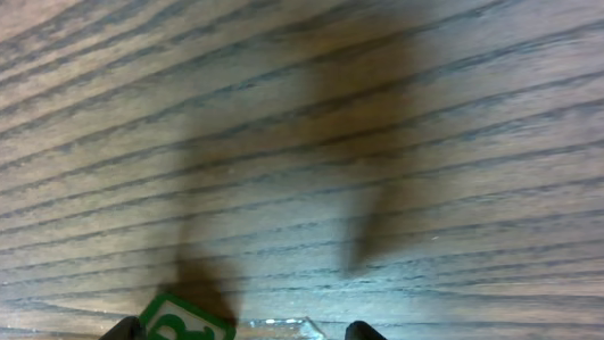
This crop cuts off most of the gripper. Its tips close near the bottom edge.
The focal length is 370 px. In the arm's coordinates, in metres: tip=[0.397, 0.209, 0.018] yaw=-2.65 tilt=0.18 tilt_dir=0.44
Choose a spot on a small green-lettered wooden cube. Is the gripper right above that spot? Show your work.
Small green-lettered wooden cube: at (190, 336)
Going straight down, the gripper lands at: (266, 285)
Offset right in the image: about -0.022 m
Offset up in the image: about -0.014 m
Image right, in the arm's axes = (cos(yaw), sin(yaw)) = (cos(-2.65), sin(-2.65)) = (-0.882, -0.472)
Image up, in the arm's axes = (-sin(yaw), cos(yaw)) = (0.472, -0.882)
Move = offset right * image right + offset up * image up = -0.022 * (-0.882, -0.472) + (-0.014) * (0.472, -0.882) = (0.013, 0.023) m
New position = tip + move = (0.397, 0.209) + (0.013, 0.023) = (0.410, 0.232) m
Distance to move = sqrt(0.013^2 + 0.023^2) = 0.026 m
Lined up (within 0.02 m)? 0.026 >= 0.02, so no
